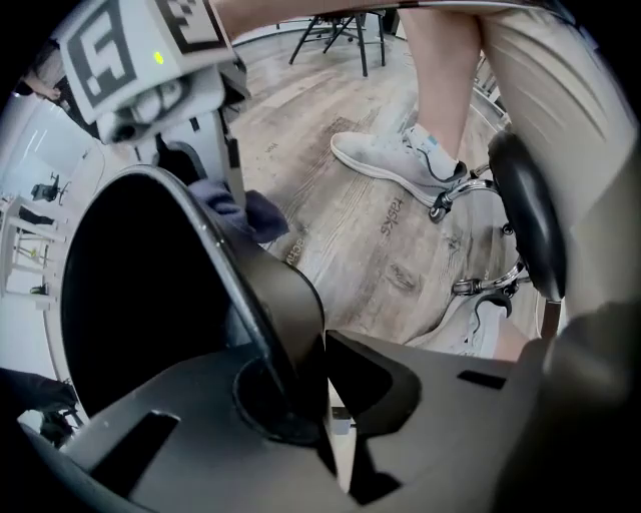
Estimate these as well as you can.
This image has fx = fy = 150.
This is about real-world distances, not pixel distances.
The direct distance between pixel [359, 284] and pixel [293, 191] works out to 235 millimeters.
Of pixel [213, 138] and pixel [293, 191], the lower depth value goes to pixel [213, 138].
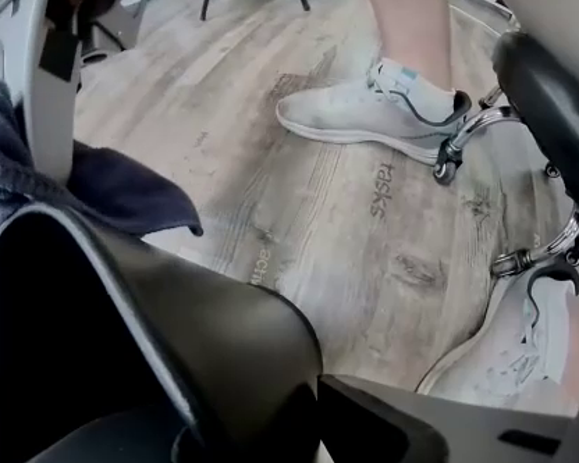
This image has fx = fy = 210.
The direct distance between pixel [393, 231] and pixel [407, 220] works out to 30 millimeters.
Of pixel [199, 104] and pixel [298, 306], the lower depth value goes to pixel [298, 306].
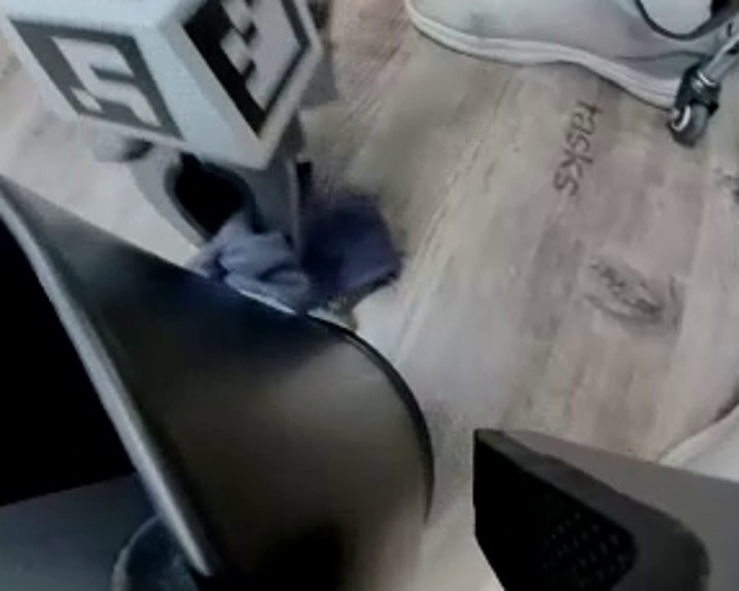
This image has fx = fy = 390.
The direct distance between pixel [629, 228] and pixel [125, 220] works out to 453 millimeters.
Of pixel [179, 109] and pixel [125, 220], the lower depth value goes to pixel [179, 109].
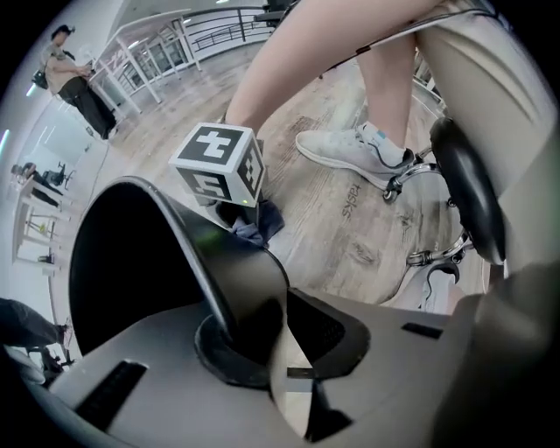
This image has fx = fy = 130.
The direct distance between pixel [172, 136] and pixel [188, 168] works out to 644 millimeters.
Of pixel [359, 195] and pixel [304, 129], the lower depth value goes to pixel [359, 195].
